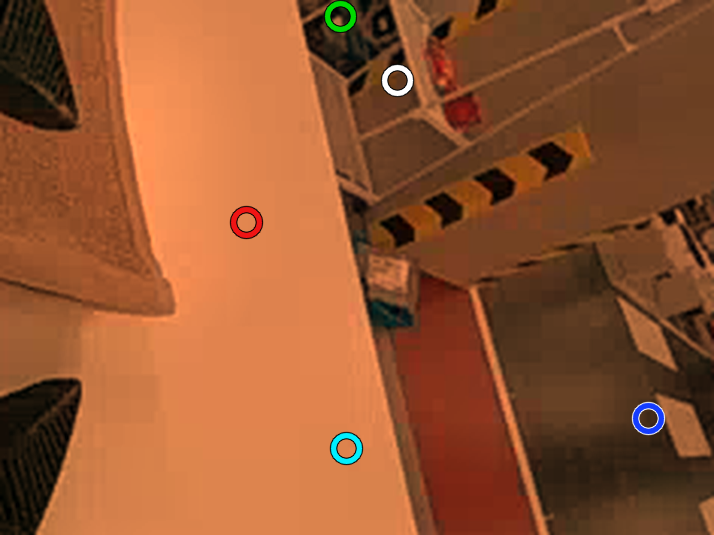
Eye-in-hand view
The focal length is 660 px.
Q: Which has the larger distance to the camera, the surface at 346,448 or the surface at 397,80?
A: The surface at 397,80.
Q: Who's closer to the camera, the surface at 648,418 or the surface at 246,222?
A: The surface at 246,222.
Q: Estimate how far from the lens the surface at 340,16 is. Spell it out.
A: Two hundred sixty-four centimetres.
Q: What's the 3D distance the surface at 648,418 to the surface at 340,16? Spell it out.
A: Four hundred thirty centimetres.
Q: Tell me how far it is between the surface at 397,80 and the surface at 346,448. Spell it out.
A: Two hundred nineteen centimetres.
